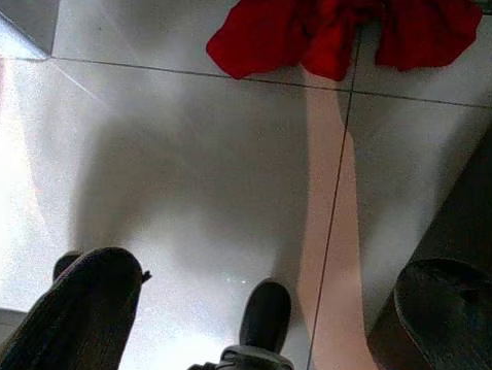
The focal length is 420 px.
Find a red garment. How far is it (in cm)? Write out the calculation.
Position in the image: (267, 35)
Edge pixels: (210, 40), (473, 40)
Size in pixels = 473 - 210 = 263 px
Real size ≈ 37.5 cm
Depth = focal length · real size / size in pixels = 420 · 37.5 / 263 = 59.9 cm
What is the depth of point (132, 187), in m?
0.650
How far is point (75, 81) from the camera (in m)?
0.654
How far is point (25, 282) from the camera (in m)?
0.674
